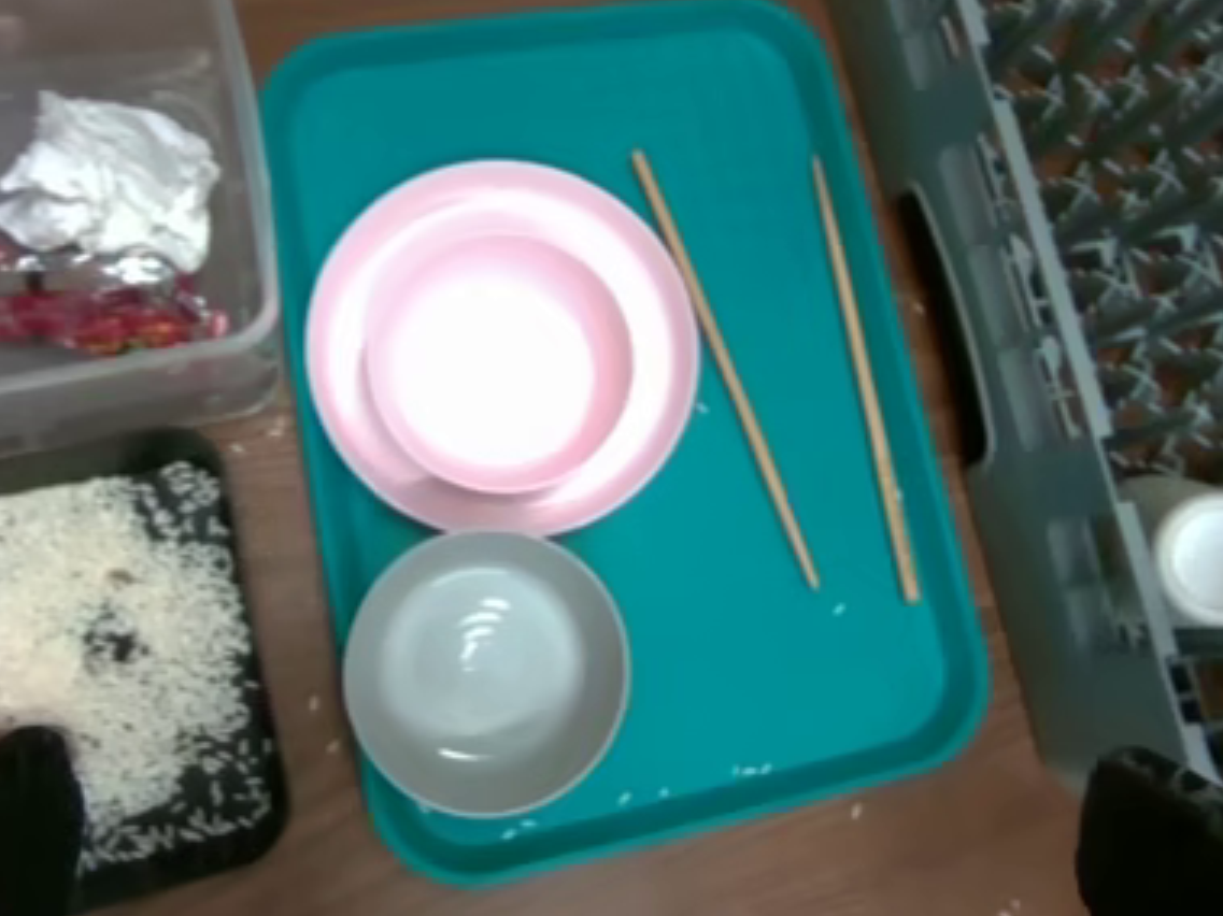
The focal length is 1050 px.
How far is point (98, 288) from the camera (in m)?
0.46
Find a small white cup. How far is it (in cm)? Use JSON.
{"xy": [1221, 546], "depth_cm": 44.8}
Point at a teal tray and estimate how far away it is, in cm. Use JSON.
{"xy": [808, 691], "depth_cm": 51.3}
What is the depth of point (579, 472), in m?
0.50
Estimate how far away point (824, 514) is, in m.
0.53
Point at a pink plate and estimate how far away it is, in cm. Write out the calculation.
Position in the image: (475, 201)
Edge pixels: (308, 348), (698, 348)
Size in pixels = 698 - 308 = 390 px
Actual size ≈ 18.6 cm
Distance from the camera = focal length * actual size / size in pixels = 1050 * 18.6 / 390 = 50.1 cm
